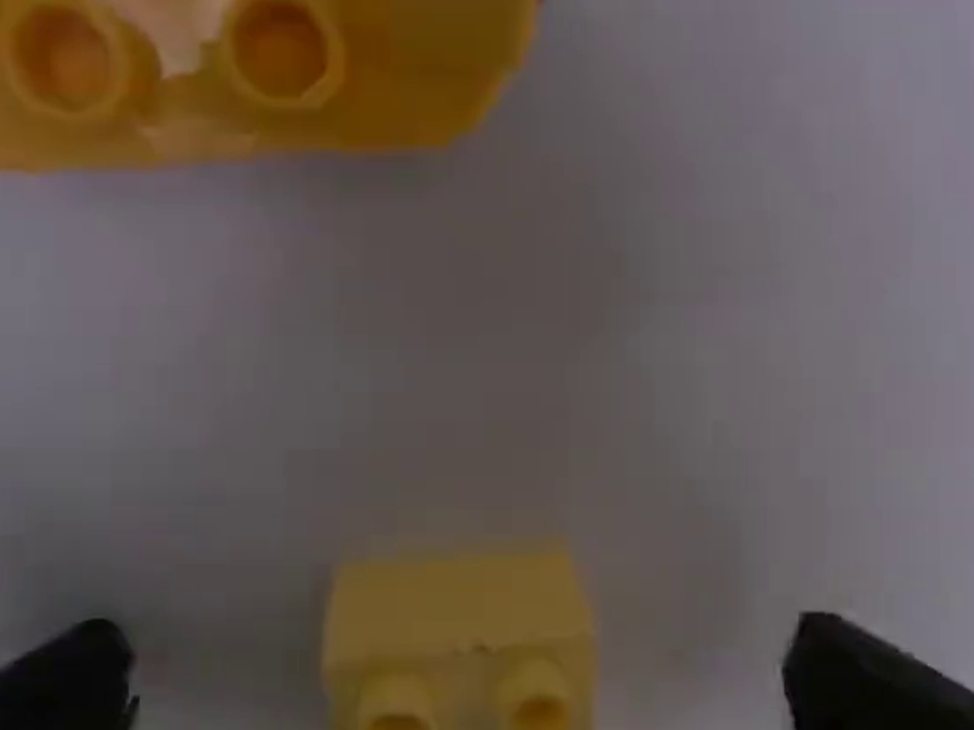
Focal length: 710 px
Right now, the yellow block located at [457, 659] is 18 millimetres from the gripper tips.
